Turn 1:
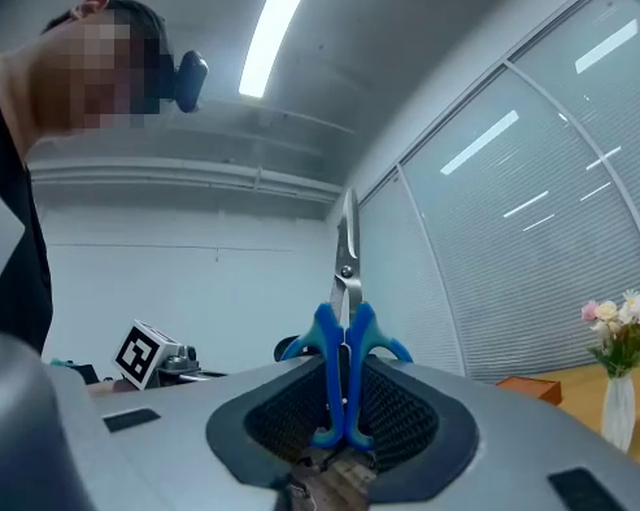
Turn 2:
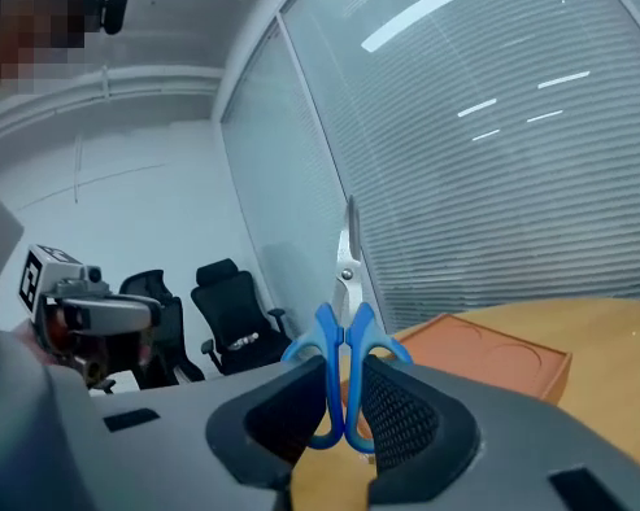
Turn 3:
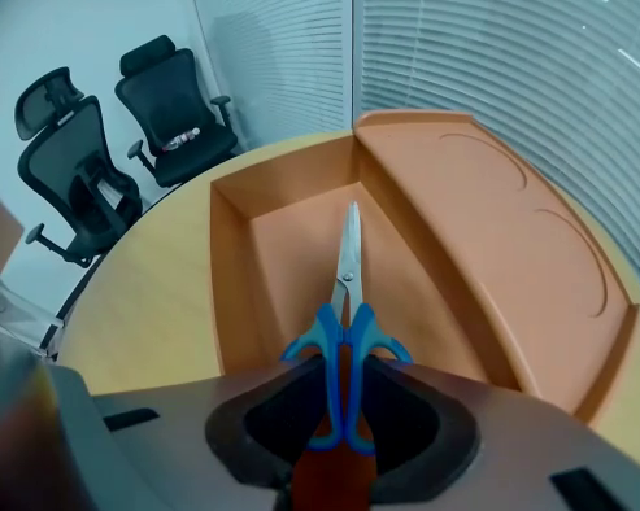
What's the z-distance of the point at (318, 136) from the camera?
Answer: About 0.27 m.
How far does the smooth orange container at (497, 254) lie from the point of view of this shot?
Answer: About 0.08 m.
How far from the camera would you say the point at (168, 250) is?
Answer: About 0.19 m.
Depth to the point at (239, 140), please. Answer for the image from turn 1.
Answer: About 2.23 m.
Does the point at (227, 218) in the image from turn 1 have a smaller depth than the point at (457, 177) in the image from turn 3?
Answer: No.
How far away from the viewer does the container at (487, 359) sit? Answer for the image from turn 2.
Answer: About 0.19 m.
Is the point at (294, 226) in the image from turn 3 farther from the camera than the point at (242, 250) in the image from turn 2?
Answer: No.
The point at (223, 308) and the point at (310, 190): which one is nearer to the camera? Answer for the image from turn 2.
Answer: The point at (310, 190).
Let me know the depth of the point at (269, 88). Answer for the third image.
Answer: About 0.70 m.
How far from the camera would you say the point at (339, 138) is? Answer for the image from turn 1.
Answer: About 2.34 m.
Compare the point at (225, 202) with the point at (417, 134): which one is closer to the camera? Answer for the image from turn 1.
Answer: The point at (417, 134).
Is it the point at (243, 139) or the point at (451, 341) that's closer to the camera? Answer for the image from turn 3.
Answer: The point at (451, 341).
